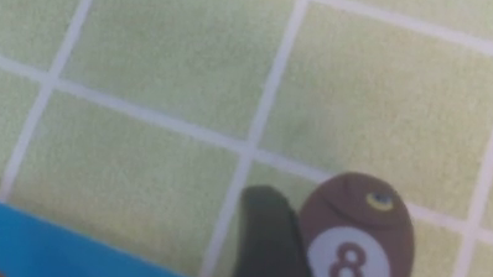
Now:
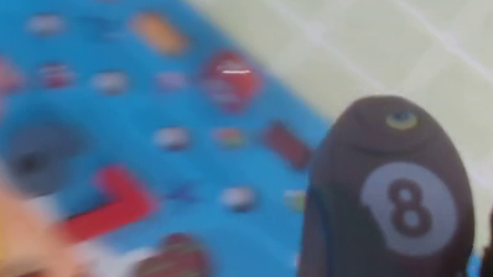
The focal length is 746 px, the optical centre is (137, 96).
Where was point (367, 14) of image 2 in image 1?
[318, 76]
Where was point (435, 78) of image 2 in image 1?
out of view
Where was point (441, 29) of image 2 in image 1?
[470, 45]
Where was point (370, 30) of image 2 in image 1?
[338, 104]
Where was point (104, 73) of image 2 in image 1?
out of view
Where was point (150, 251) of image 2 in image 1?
out of view
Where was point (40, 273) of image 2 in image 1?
out of view
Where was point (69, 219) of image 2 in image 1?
out of view
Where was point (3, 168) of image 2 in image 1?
out of view
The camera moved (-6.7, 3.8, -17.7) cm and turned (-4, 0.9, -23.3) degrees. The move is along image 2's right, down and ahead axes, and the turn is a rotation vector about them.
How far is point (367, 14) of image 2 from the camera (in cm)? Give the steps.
Match in image 1: (318, 76)
Lens distortion: small
Without the rotation = (318, 76) rotated by (4, -0.9, 23.3) degrees = (310, 96)
Parallax in y = 96 − 14 = 82 px
Pixels from centre = 96 − 96 = 0 px
Depth = (focal length × move down − pixels from centre × move ahead) ÷ parallax = (746 × 3.8 − 0 × (-17.7)) ÷ 82 = (2834.8 − 0) ÷ 82 = 2834.8 ÷ 82 = 34.6 cm
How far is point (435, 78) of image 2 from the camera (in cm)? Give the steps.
Match in image 1: out of view, so can't triangulate
Depth ≈ 34.4 cm
